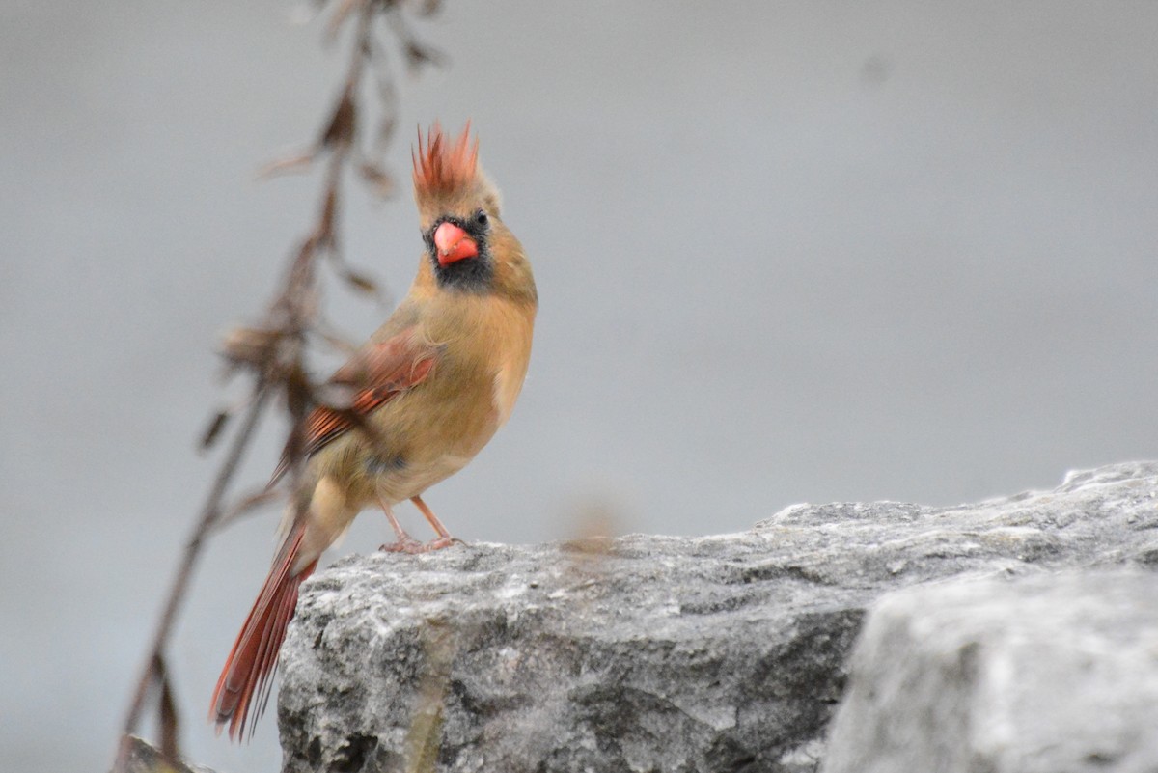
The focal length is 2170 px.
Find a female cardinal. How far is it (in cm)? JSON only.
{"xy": [400, 399], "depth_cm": 72.1}
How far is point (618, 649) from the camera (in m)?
0.519
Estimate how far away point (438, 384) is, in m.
0.718
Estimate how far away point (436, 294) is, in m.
0.750
